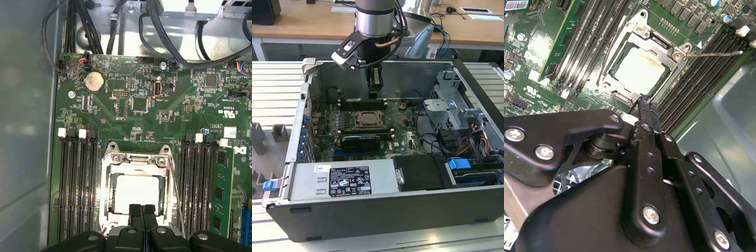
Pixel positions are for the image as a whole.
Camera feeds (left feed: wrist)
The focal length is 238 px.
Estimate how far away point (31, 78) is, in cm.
19.7
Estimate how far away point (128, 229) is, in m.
0.115
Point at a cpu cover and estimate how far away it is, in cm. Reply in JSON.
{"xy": [137, 161], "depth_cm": 24.2}
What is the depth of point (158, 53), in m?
0.246
